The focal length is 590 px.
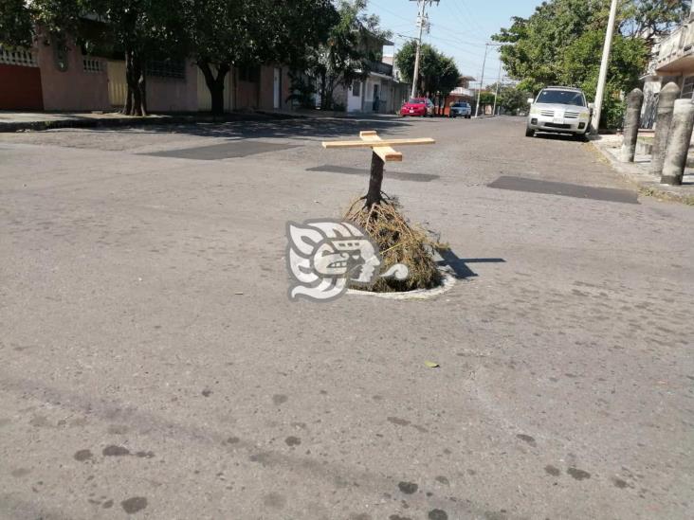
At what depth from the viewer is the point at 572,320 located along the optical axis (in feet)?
13.1

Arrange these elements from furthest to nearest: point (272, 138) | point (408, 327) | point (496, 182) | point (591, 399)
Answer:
1. point (272, 138)
2. point (496, 182)
3. point (408, 327)
4. point (591, 399)

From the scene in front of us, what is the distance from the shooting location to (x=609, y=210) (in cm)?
821

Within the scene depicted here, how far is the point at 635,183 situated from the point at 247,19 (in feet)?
44.8

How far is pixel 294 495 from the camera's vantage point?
2.15 metres

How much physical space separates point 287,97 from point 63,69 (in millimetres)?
18092

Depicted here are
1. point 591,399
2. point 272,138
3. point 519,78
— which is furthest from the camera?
point 519,78

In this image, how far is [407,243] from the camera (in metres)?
4.29

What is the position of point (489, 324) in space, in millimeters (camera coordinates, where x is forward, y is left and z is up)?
(3846, -927, -419)

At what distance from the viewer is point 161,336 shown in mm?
3367

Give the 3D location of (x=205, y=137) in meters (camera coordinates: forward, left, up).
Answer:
(15.70, 3.76, 3.24)

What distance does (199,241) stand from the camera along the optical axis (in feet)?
17.8

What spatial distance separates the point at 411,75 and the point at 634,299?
5886 centimetres

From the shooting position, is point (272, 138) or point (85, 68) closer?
point (272, 138)

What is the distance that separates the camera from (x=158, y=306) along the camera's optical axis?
12.6 feet

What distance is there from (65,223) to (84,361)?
324 cm

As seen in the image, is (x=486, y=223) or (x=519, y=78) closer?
(x=486, y=223)

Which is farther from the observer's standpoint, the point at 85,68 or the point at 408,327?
the point at 85,68

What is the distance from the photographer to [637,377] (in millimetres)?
3207

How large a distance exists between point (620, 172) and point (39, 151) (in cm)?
1147

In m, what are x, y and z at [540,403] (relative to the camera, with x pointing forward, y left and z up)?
(2.87, -0.94, -0.70)

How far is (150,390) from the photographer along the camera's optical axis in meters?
2.79

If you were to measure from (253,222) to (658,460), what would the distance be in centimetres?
463
